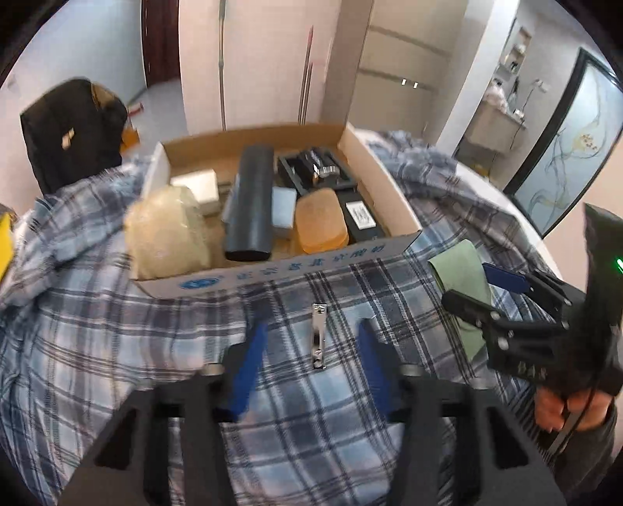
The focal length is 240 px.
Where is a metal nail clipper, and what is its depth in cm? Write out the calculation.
Pixel: (318, 334)
Edge pixels: (318, 369), (319, 303)
Size in pixels = sqrt((319 - 318)^2 + (369 - 303)^2) = 66 px
Physical size: about 5.0 cm
Depth = focal length * physical size / size in pixels = 240 * 5.0 / 66 = 18.2 cm
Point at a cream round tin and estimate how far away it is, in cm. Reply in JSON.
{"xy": [168, 233], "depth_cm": 13.2}
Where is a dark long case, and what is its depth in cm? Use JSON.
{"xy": [251, 202], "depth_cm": 19.2}
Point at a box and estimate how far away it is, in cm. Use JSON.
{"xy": [280, 268], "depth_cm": 17.8}
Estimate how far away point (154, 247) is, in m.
0.130
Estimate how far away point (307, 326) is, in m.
0.181
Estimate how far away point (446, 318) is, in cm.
19.9
